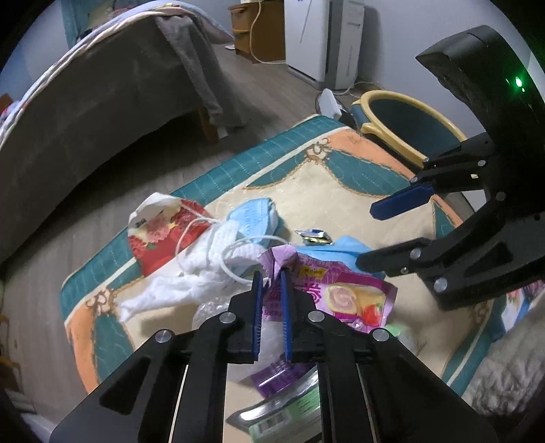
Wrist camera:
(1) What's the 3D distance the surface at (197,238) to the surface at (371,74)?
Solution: 44.8 in.
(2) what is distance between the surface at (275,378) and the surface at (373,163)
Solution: 10.4 in.
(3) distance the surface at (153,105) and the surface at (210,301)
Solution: 22.1 in.
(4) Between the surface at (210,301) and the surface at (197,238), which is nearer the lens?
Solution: The surface at (210,301).
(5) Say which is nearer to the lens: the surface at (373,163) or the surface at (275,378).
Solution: The surface at (275,378).
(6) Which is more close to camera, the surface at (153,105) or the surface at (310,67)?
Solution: The surface at (153,105).
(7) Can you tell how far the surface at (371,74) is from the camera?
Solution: 30.7 in.
